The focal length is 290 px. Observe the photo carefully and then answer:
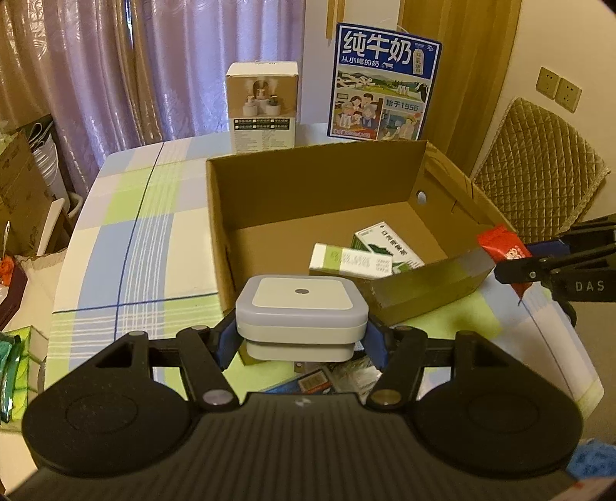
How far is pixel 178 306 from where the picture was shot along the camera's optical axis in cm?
30.3

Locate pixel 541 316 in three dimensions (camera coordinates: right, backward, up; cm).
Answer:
(35.3, -31.7, -9.5)

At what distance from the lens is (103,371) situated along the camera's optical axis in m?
0.060

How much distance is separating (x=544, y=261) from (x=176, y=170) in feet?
1.788

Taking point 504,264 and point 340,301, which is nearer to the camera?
point 340,301

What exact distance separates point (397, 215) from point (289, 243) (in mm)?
175

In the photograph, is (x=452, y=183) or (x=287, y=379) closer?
(x=287, y=379)

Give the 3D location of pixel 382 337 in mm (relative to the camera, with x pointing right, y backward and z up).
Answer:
(29, -106, -32)

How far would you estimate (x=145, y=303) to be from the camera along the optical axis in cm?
30.0

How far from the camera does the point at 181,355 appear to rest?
7.9 cm

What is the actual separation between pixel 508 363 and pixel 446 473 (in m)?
0.050

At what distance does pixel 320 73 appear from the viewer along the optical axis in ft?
2.936

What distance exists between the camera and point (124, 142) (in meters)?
1.062

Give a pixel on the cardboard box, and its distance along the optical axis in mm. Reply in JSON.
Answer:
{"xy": [424, 285], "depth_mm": 242}

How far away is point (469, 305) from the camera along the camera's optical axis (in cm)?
32.9

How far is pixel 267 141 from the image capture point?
0.485 metres

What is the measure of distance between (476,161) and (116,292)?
1028mm

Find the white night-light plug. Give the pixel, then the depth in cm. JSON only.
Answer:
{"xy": [301, 308], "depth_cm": 11.4}
